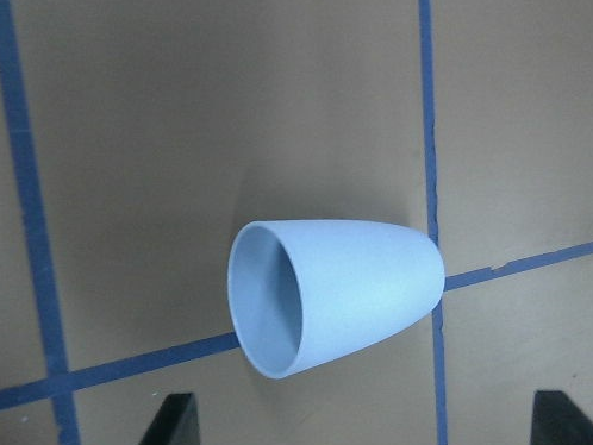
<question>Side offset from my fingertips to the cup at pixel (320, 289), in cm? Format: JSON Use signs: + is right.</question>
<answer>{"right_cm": -1.5}</answer>
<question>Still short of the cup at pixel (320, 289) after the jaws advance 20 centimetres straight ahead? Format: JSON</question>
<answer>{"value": false}</answer>
